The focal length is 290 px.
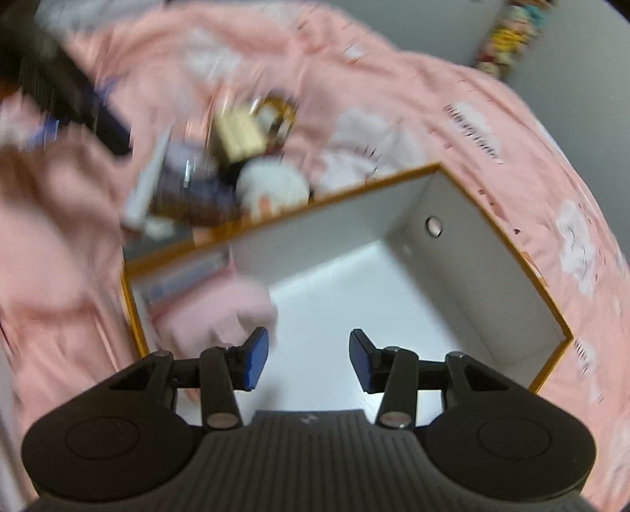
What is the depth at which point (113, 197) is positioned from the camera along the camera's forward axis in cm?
25.0

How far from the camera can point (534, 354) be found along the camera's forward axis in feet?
0.664

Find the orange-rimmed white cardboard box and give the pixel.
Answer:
(453,251)

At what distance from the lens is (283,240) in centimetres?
22.4

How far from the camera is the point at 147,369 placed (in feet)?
0.255

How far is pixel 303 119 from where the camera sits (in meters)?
0.373

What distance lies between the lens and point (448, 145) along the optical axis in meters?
0.420

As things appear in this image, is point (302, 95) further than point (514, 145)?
No

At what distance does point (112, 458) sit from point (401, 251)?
325 millimetres

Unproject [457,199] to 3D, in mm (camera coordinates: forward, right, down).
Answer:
(234, 131, -58)

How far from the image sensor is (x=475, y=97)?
0.525m

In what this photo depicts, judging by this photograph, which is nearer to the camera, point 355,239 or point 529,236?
point 355,239

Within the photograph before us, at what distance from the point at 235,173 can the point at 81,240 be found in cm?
17.1

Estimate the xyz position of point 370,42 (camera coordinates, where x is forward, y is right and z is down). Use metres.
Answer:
(0.501, 0.133, -0.486)

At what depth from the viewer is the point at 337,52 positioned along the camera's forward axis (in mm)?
457

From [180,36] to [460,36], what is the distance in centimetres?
197.4

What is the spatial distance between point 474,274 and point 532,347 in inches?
3.63

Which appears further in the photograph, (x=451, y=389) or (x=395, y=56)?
(x=395, y=56)
